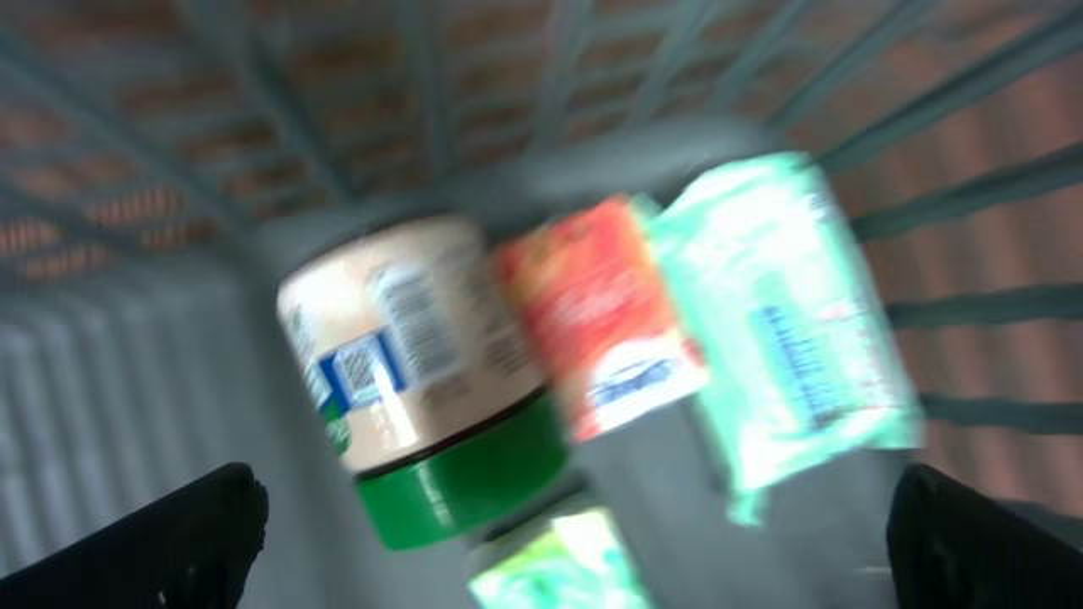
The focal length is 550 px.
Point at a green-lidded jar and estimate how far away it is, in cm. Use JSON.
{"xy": [434, 405], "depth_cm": 14.3}
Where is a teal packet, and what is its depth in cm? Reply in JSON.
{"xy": [806, 396], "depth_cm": 20.0}
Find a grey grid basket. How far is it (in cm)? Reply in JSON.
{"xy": [208, 117], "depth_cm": 12.9}
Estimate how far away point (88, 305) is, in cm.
19.6
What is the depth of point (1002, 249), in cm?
15.9
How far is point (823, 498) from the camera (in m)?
0.220
